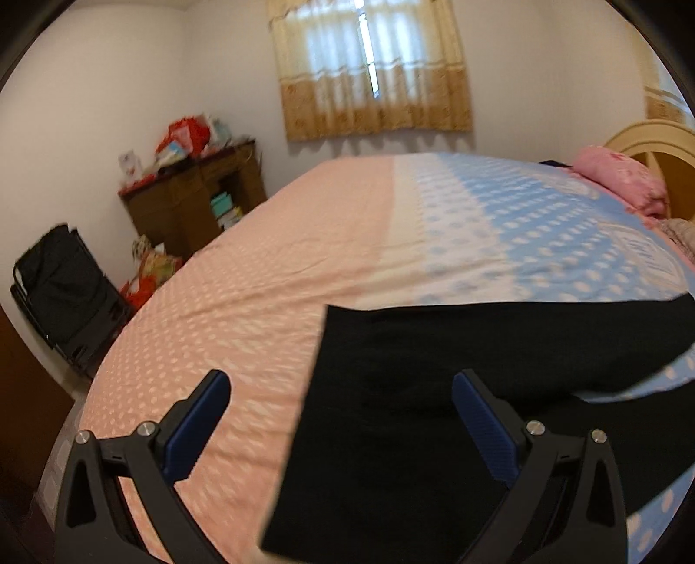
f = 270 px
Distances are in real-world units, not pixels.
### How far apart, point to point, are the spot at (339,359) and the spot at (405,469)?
About 13.0 cm.

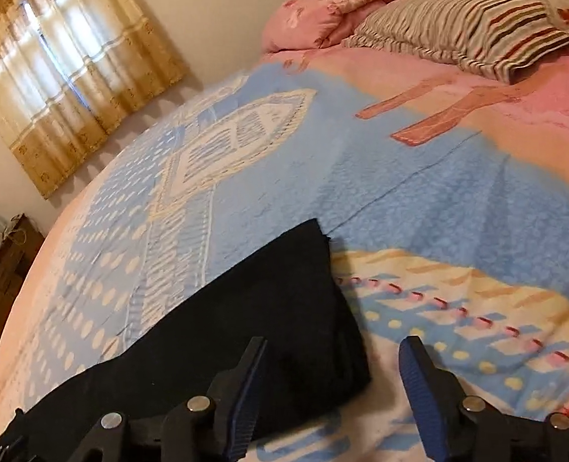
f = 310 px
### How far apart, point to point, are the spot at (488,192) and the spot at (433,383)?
About 12.3 cm.

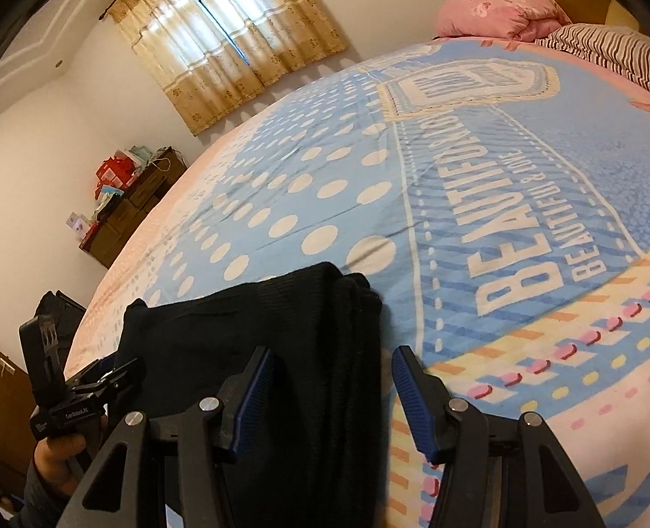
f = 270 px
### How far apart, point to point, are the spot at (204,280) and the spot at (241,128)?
About 111.5 cm.

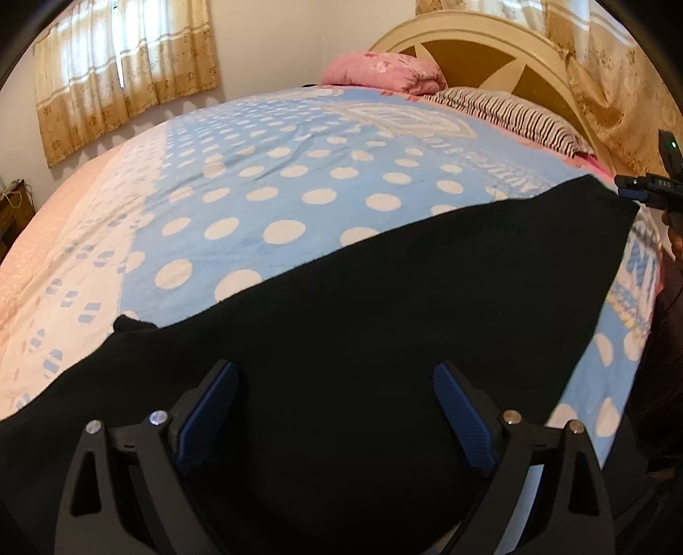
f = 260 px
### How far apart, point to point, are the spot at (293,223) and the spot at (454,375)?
About 16.0 cm.

